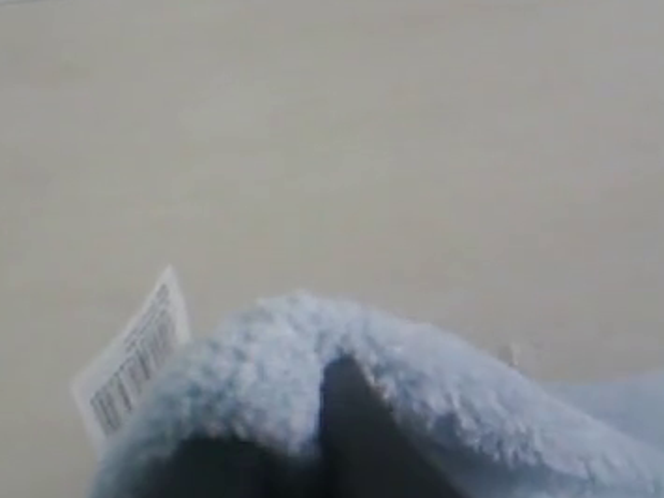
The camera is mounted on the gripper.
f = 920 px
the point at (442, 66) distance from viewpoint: 663 millimetres
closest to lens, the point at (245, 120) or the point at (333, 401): the point at (333, 401)
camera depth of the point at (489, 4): 709 millimetres
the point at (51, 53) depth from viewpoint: 670 millimetres
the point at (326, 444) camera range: 96 millimetres
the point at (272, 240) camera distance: 560 millimetres
